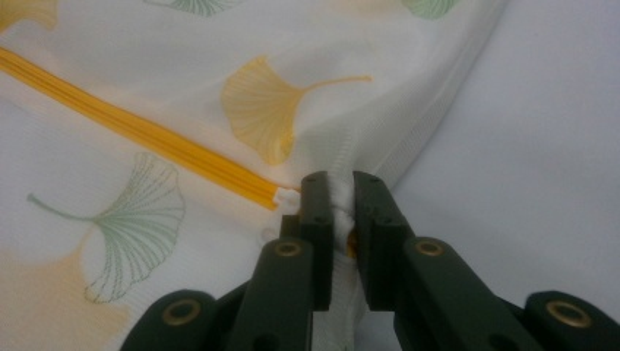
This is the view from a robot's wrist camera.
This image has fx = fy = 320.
estimated depth of point (224,221)	10 centimetres
point (272,34) vs point (217,182) farther	point (272,34)
point (224,221) → point (95,223) length	6 centimetres
point (217,182) distance from point (427,244)	7 centimetres
distance from camera to point (427,244)	7 centimetres
point (212,307)–point (73,176) distance	11 centimetres
